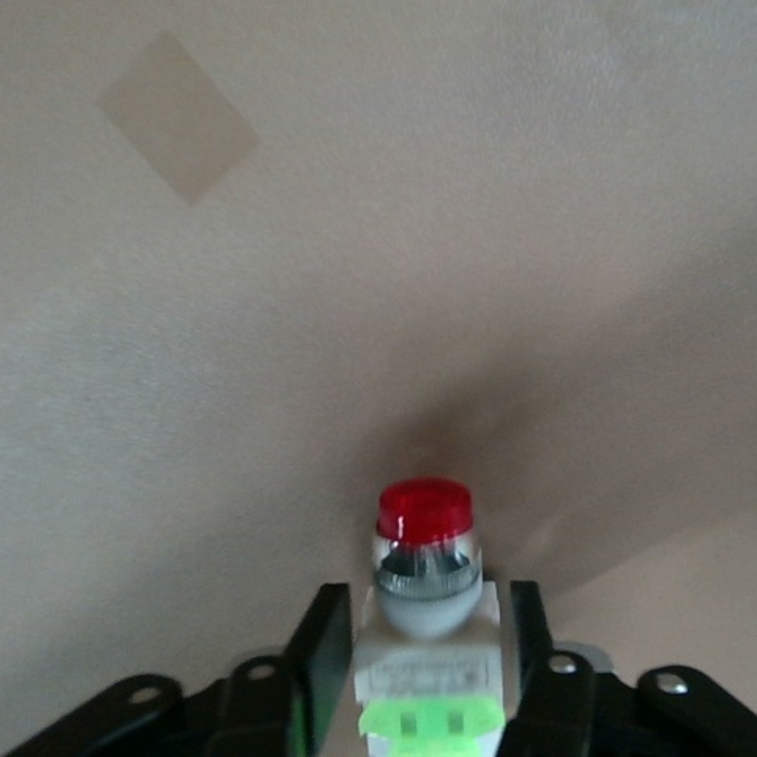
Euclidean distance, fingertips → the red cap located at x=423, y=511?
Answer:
approx 37 mm
